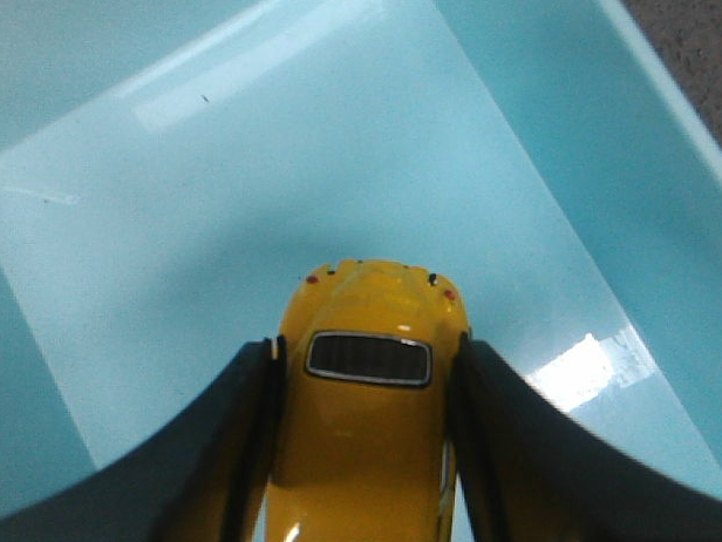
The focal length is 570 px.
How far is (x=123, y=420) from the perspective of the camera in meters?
0.246

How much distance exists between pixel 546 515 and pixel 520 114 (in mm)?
175

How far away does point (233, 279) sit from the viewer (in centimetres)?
24.4

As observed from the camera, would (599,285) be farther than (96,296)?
No

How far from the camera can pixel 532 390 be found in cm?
9.8

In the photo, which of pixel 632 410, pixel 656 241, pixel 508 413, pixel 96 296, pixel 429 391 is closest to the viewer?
pixel 508 413

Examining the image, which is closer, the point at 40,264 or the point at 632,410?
the point at 632,410

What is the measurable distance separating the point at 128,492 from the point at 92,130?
0.224 meters

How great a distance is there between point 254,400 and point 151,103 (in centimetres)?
19.1

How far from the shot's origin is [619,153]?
0.165 meters

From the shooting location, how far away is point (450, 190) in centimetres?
23.7

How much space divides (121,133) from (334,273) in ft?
0.543

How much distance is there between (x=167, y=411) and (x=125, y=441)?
2.2 cm

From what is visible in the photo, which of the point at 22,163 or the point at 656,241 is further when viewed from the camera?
the point at 22,163

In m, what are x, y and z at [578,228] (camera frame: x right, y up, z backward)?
(0.085, 0.017, -0.225)

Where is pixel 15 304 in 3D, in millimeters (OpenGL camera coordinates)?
(-149, -14, -252)

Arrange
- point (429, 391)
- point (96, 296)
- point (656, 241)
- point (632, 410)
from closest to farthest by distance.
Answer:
1. point (429, 391)
2. point (656, 241)
3. point (632, 410)
4. point (96, 296)

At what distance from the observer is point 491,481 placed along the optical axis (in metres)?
0.093

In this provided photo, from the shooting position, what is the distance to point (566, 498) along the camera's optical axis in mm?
65

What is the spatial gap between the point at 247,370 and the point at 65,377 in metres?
0.181

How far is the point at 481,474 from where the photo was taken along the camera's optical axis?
3.85 inches

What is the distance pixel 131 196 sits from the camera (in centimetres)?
25.0

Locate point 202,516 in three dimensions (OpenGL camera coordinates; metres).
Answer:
(-0.020, -0.030, -0.073)
